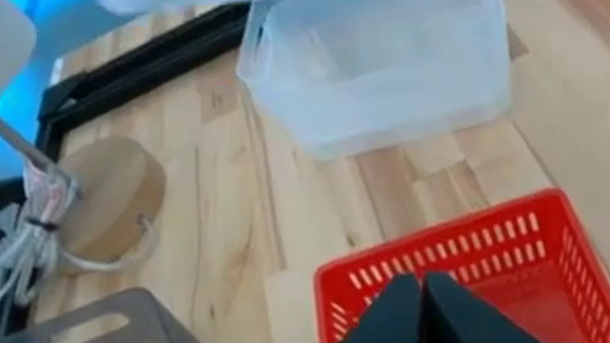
| camera range to the spot at (137, 84) (m) | 0.680 |
| measured depth of the spot at (463, 132) (m) | 0.438 |
| depth to the spot at (144, 272) (m) | 0.496 |
